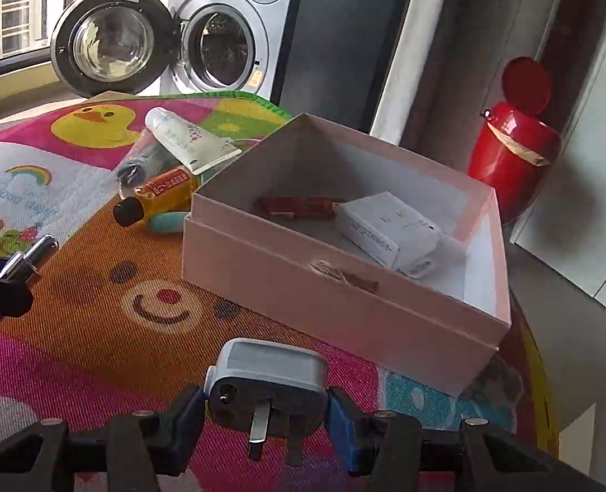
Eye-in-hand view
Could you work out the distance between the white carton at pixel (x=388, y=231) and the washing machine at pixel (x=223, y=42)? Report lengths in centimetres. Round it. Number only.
148
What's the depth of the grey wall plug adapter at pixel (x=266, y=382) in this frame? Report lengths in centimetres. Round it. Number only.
11
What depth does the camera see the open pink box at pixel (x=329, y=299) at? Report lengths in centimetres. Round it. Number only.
24
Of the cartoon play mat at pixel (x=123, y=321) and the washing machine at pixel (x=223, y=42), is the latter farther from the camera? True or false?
True
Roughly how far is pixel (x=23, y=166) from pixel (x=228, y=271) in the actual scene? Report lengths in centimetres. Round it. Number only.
26
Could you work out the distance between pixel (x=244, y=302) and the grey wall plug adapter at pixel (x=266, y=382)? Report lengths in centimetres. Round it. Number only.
15
